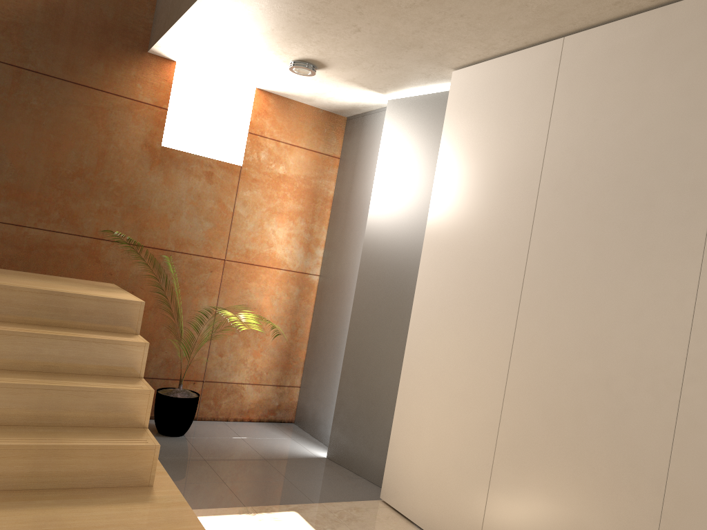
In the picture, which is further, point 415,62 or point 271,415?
point 271,415

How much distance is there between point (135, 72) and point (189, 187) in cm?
84

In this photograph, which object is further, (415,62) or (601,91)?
(415,62)

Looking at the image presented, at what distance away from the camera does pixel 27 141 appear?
12.7ft

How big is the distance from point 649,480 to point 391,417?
1830 millimetres

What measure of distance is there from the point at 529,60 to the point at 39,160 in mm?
3018

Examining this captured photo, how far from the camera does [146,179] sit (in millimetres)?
4240

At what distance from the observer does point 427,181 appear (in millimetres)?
3843

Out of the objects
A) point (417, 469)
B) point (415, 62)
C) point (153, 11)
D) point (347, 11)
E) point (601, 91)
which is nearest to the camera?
point (601, 91)

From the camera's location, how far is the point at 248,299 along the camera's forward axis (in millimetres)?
4687

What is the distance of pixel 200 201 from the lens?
4.44 metres

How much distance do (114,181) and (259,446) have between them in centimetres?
205

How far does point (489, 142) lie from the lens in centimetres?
316

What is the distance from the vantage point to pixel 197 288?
4474 millimetres

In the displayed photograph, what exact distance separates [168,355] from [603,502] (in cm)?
311

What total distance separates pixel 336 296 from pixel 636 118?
2.71 meters

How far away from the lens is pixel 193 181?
174 inches

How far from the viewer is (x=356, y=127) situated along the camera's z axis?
15.9ft

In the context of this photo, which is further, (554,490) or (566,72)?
(566,72)

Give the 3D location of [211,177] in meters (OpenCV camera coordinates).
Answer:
(-1.04, -0.64, 4.47)

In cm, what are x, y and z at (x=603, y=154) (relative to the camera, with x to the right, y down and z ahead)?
(104, -46, 254)

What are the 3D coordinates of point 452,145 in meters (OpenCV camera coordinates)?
(0.55, -0.67, 3.41)

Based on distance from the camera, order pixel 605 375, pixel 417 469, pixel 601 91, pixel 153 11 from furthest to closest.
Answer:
pixel 153 11 > pixel 417 469 > pixel 601 91 > pixel 605 375
